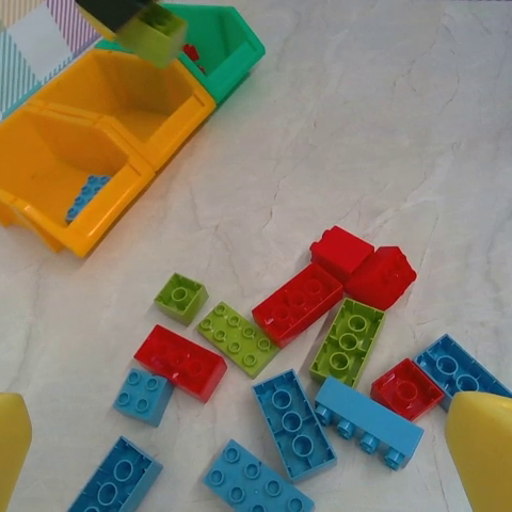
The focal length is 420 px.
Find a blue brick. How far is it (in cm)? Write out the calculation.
Pixel: (305, 448)
Endpoints: (272, 377), (315, 473)
Span in the image = sqrt((315 - 272)^2 + (473 - 377)^2) = 105 px
True span: about 6.4 cm
Depth = focal length * true span / span in the image = 420 * 6.4 / 105 = 25.6 cm
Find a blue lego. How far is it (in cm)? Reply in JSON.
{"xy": [238, 477], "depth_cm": 26.0}
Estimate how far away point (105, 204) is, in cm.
40.8
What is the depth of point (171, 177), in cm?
47.0
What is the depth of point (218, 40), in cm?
56.0
